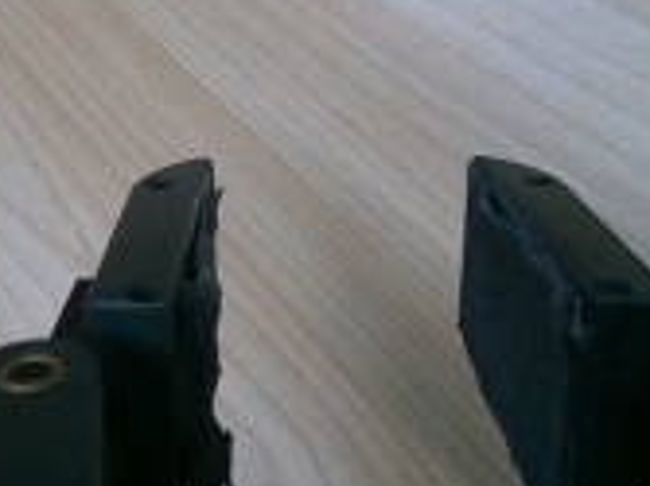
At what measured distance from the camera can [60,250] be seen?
156 mm

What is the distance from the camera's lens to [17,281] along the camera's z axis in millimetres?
156

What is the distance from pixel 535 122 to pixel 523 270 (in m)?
0.067

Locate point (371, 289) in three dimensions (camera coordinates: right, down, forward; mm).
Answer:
(7, 7, 142)

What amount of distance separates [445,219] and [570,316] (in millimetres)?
70

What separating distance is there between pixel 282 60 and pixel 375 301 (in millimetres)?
49

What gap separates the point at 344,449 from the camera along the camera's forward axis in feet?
0.447

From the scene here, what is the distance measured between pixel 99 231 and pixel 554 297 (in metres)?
0.101

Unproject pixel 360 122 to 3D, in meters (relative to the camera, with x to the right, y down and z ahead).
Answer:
(0.006, -0.022, 0.150)

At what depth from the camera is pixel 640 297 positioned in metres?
0.072

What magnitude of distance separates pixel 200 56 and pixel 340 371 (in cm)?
6.6

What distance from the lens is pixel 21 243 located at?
15.8cm

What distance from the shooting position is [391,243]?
143mm

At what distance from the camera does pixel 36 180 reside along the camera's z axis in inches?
6.33

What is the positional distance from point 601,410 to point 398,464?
64mm

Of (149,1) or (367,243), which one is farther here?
(149,1)

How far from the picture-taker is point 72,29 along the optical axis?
168mm

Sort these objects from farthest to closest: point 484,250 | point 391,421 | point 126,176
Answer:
point 126,176, point 391,421, point 484,250

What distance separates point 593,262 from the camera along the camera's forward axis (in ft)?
0.251

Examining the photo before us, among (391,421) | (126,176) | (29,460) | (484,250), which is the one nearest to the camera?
(29,460)

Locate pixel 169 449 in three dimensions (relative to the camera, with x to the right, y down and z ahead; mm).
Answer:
(-14, 18, 75)

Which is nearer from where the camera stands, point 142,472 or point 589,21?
point 142,472

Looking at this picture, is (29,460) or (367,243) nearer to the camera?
(29,460)
